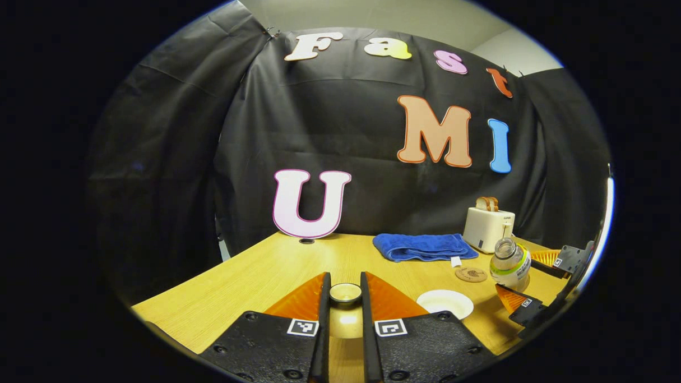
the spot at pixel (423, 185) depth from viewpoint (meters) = 0.647
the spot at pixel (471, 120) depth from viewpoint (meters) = 0.579
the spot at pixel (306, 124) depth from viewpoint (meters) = 0.681
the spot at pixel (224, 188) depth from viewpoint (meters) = 0.587
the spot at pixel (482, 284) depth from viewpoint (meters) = 0.252
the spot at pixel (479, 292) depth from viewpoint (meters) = 0.221
